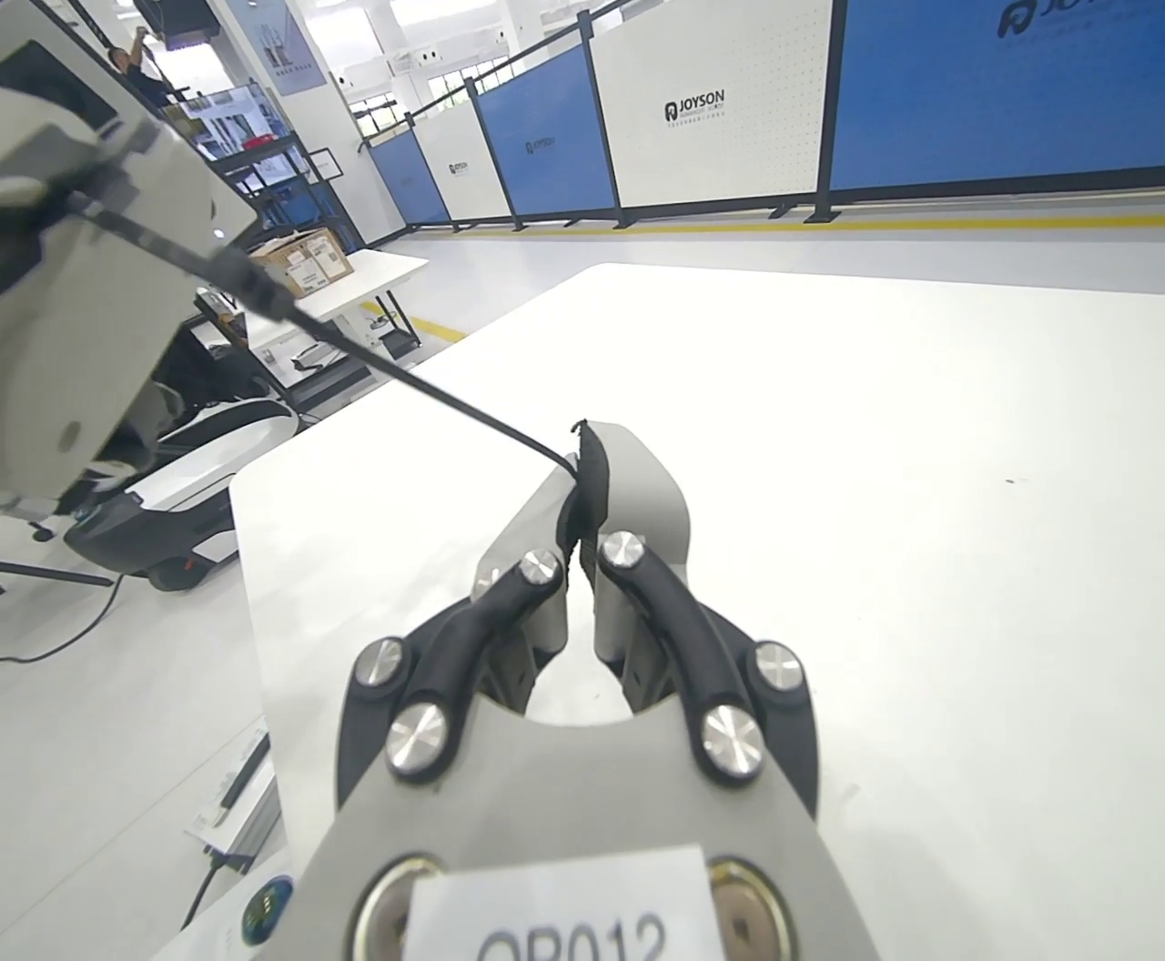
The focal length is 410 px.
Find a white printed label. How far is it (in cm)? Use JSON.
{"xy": [644, 905], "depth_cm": 4.5}
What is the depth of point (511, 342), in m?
0.510
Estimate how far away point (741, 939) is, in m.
0.044
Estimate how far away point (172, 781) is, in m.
1.010
